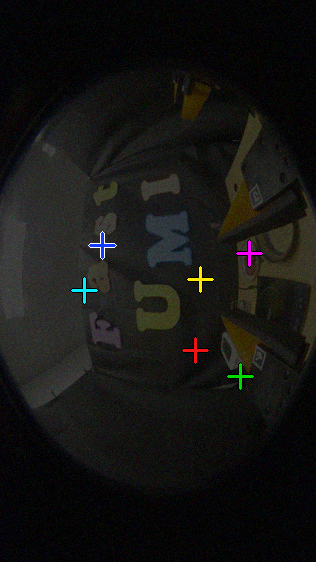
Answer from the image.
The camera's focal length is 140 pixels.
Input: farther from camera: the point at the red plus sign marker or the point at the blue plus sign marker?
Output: The point at the blue plus sign marker.
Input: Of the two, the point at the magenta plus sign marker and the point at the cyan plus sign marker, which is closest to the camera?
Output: The point at the magenta plus sign marker, I think.
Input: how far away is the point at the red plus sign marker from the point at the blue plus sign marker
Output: About 113.8 cm apart.
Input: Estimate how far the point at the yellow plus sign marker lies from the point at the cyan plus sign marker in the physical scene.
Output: That's roughly 111.4 cm.
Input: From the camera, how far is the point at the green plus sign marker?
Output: Estimated at 78.4 cm.
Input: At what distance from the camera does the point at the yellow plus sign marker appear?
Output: It's roughly 87.9 cm from the lens.
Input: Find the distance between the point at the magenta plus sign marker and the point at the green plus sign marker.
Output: Somewhere around 98.8 cm.
